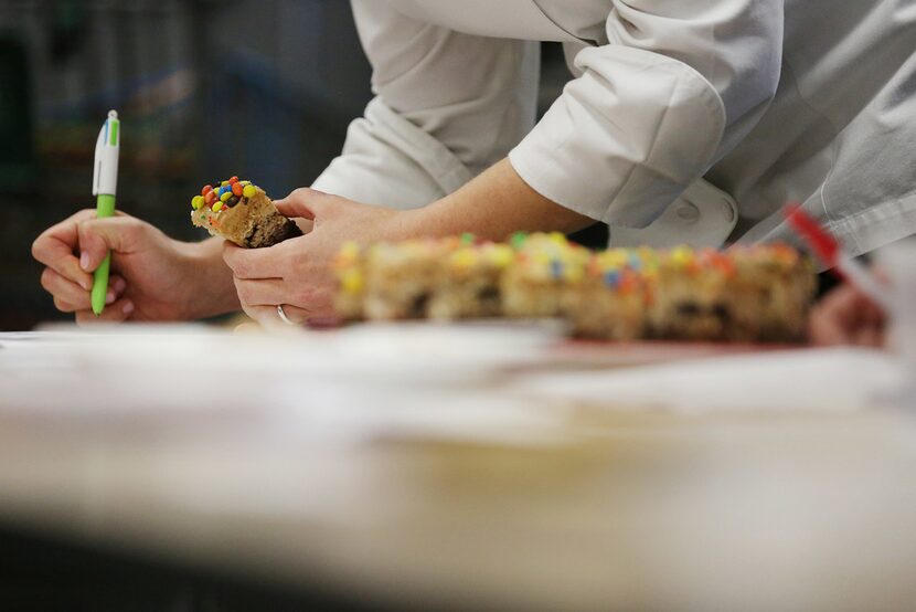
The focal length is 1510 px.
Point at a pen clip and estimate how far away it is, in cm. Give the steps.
Location: (98, 158)
Edge pixels: (94, 194), (106, 119)
Span in the image = √((106 − 94)² + (194 − 119)²) = 76 px
True span ≈ 5.2 cm
Depth = focal length × true span / span in the image = 1510 × 5.2 / 76 = 103.3 cm
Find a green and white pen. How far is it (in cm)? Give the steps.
Location: (105, 197)
Edge pixels: (98, 314), (109, 111)
Span in the image = √((109 − 98)² + (314 − 111)²) = 203 px
True span ≈ 13.9 cm
Depth = focal length × true span / span in the image = 1510 × 13.9 / 203 = 103.4 cm
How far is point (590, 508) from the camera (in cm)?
55.0
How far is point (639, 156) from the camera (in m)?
0.878
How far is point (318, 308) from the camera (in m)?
0.937
